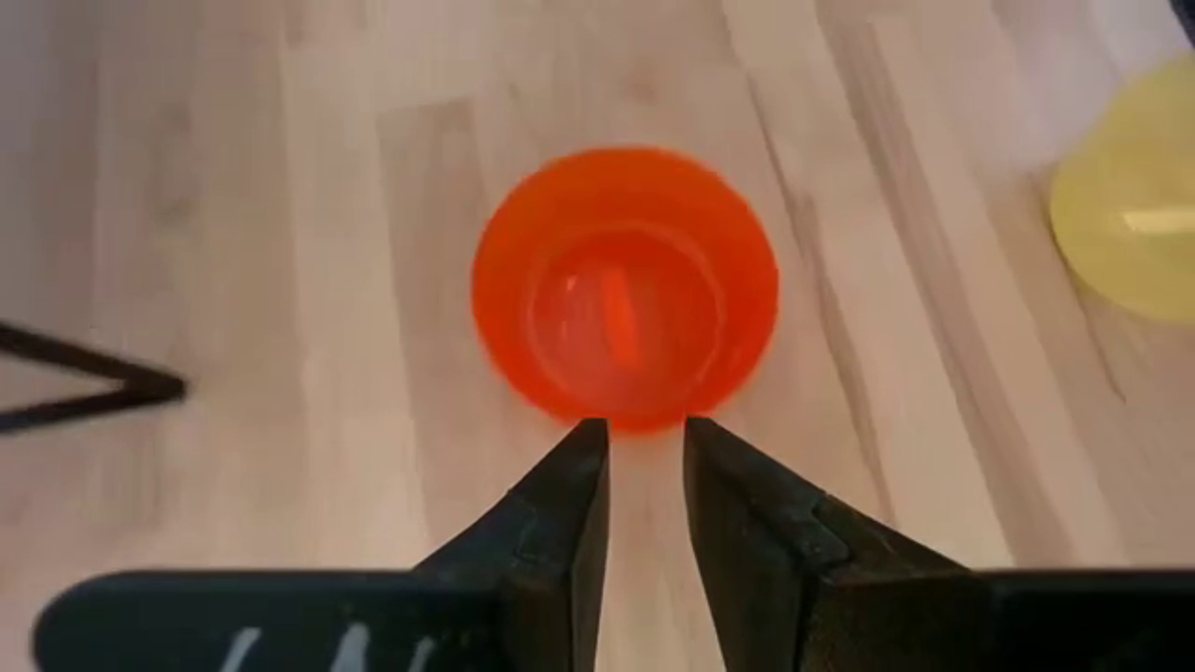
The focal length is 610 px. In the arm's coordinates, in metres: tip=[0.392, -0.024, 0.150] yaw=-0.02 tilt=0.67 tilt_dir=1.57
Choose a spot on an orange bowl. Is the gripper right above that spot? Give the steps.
Orange bowl: at (628, 286)
Spot straight below the gripper: (633, 501)
Gap right in the picture ≈ -0.001 m
Gap up in the picture ≈ 0.097 m
Picture right, in the arm's axes = (cos(yaw), sin(yaw)) = (cos(-0.02), sin(-0.02)) = (1.000, -0.020)
Picture up, in the arm's axes = (-sin(yaw), cos(yaw)) = (0.020, 1.000)
Move = gap right · picture right + gap up · picture up = -0.001 · (1.000, -0.020) + 0.097 · (0.020, 1.000) = (0.001, 0.097) m
Target = tip + move = (0.392, -0.024) + (0.001, 0.097) = (0.393, 0.073) m
Distance to move = √(0.001² + 0.097²) = 0.097 m
Lined up (within 0.02 m)? 0.097 ≥ 0.02, so no
